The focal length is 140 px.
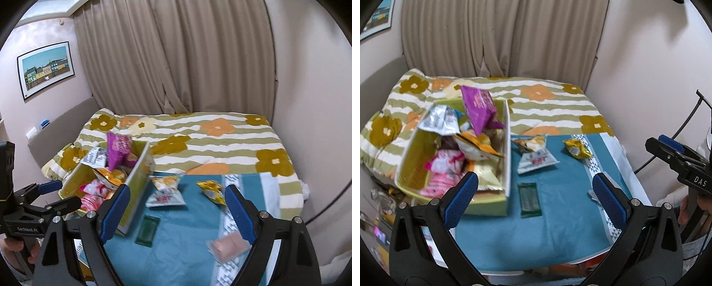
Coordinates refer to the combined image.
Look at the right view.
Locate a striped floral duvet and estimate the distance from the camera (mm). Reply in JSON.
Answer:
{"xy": [547, 103], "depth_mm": 1097}

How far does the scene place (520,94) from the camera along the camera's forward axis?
112.4 centimetres

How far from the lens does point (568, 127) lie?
0.925 metres

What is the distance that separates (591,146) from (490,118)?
41.1 cm

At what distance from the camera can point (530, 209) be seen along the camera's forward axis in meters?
0.319

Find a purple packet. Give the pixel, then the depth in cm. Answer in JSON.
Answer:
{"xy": [479, 108], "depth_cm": 30.2}

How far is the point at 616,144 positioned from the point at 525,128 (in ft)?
1.811

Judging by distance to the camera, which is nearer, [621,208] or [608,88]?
[621,208]

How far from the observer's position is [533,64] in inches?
48.75

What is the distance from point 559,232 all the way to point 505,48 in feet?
4.536

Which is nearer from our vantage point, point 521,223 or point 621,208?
point 621,208

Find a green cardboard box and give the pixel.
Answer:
(412, 154)

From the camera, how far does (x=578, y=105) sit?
115.2 centimetres

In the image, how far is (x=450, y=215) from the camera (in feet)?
0.199

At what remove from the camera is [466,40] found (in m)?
0.887

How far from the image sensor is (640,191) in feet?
1.137

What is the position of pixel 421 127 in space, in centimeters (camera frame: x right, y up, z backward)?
(-29.3, 2.3, -25.2)

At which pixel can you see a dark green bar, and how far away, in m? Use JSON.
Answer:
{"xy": [529, 200], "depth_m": 0.339}

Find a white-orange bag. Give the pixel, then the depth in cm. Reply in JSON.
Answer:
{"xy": [536, 156], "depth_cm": 38.2}

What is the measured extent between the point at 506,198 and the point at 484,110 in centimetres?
20.6

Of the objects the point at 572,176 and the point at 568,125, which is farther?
the point at 568,125

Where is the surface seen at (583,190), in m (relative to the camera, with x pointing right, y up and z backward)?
(0.148, -0.168, -0.384)

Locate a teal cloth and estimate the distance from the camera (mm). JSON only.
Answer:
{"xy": [536, 231], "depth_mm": 276}
